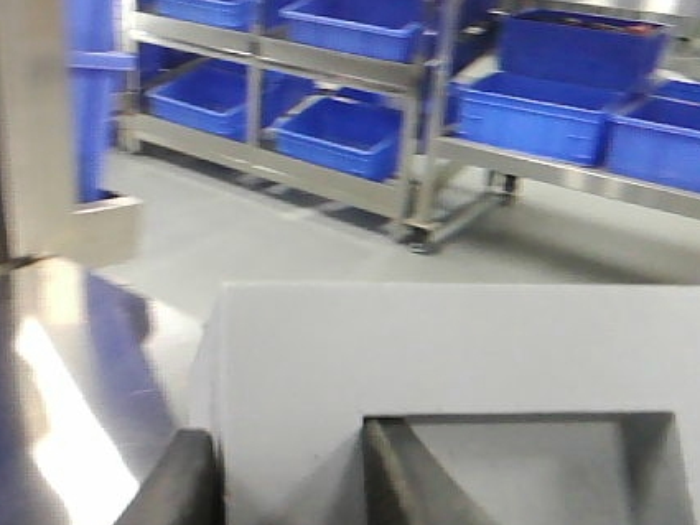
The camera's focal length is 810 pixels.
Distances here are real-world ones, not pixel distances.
| direct distance the point at (317, 501)–the point at (341, 371) | 0.019 meters. |
| point-to-point distance the point at (391, 71)–the point at (170, 385) | 2.193 meters. |
| nearer the camera, the point at (616, 97) or the point at (317, 501) | The point at (317, 501). |
| real distance the point at (616, 97) to the point at (435, 111) | 0.536 meters. |
